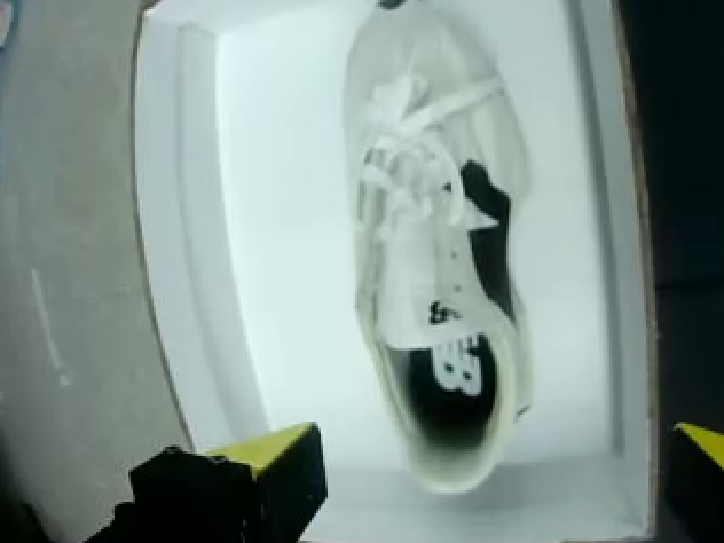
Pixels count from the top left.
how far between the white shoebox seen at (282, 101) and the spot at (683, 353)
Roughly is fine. 0.35 m
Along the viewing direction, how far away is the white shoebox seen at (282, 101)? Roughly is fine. 0.35 m
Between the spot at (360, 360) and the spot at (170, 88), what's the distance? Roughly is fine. 0.24 m
